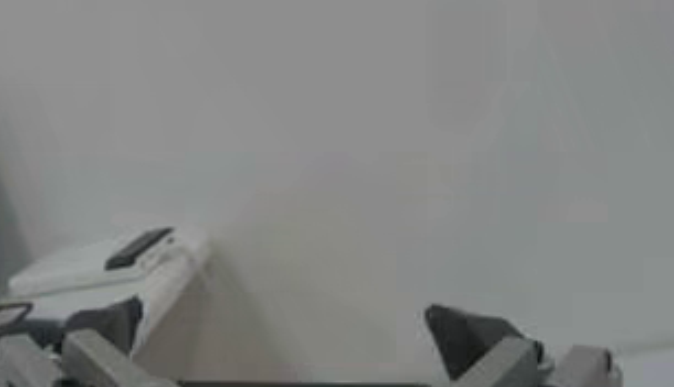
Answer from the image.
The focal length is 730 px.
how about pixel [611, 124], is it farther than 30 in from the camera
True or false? False.
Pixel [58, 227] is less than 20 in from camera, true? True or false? False.
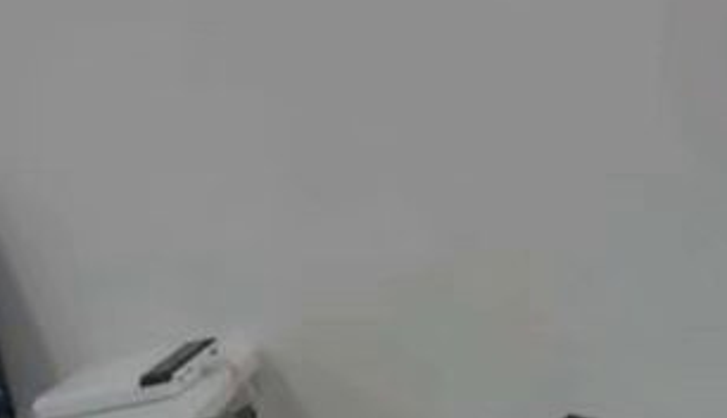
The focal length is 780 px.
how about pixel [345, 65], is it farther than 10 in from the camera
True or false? True.
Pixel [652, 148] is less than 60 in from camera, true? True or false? True.
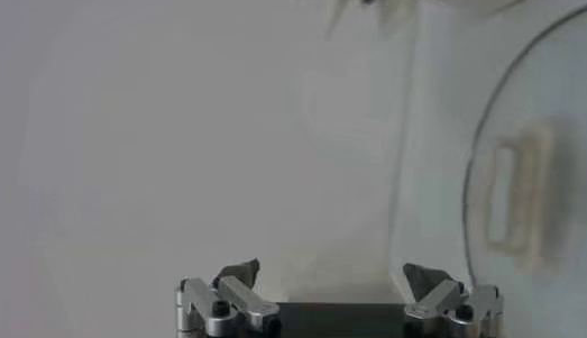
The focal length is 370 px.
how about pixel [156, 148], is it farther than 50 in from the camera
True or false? False.
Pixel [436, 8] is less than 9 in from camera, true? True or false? False.
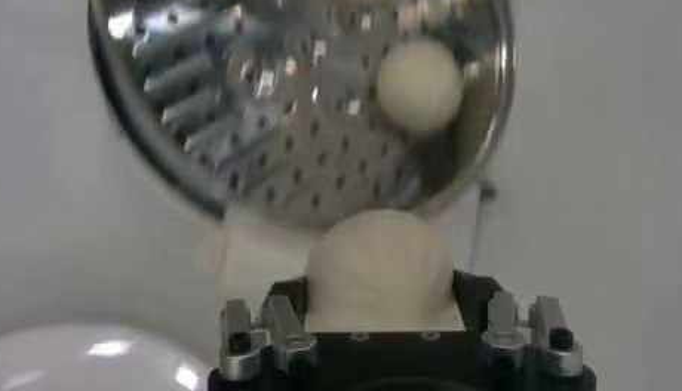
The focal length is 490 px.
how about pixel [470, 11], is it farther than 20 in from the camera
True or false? False.
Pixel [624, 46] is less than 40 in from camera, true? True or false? True.
